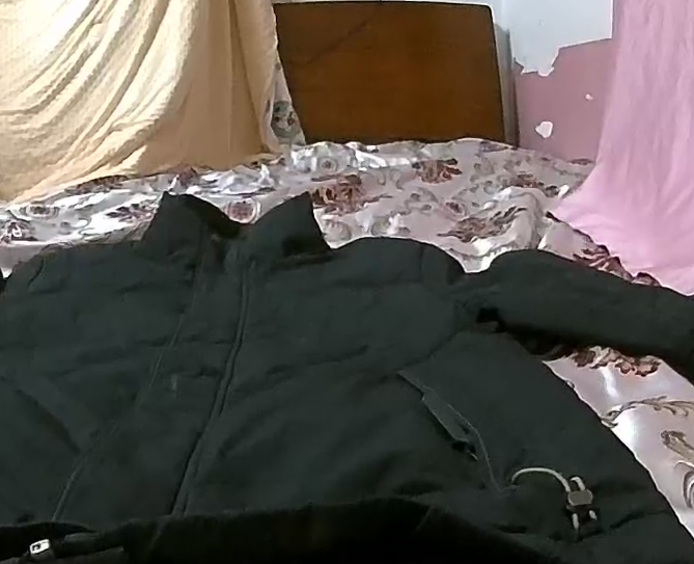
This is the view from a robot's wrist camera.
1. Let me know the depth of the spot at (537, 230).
About 898 mm
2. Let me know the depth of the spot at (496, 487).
About 270 mm
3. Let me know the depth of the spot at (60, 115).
About 1499 mm
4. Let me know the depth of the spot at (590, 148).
About 1609 mm
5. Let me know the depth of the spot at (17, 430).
About 324 mm
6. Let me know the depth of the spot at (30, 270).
About 698 mm
